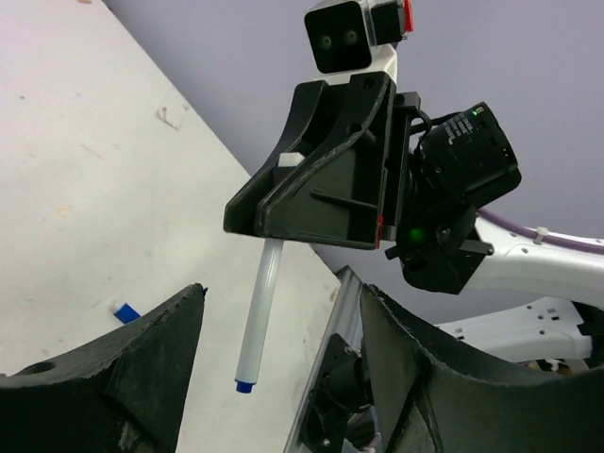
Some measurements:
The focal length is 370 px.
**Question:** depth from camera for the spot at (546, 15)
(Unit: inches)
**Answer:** ~20.2 in.

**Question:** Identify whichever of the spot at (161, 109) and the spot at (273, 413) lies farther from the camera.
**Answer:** The spot at (161, 109).

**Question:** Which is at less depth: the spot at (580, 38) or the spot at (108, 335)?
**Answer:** The spot at (108, 335).

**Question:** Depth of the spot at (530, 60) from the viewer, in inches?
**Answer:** ~21.3 in.

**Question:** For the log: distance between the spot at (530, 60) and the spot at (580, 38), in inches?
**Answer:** ~2.5 in.

